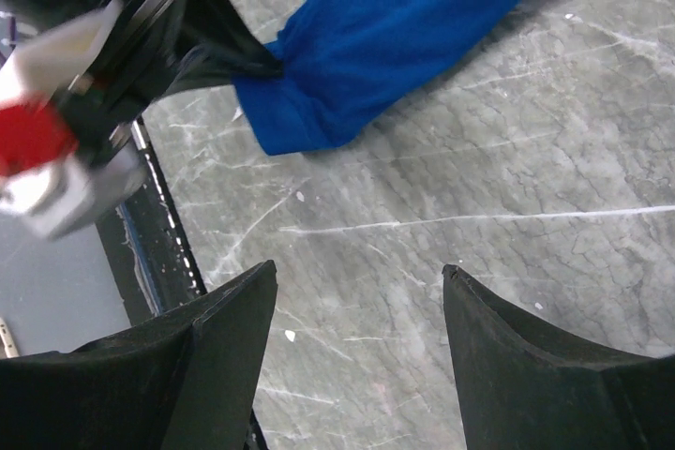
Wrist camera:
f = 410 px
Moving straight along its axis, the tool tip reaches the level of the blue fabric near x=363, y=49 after 146 millimetres.
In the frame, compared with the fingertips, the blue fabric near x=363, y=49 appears higher.
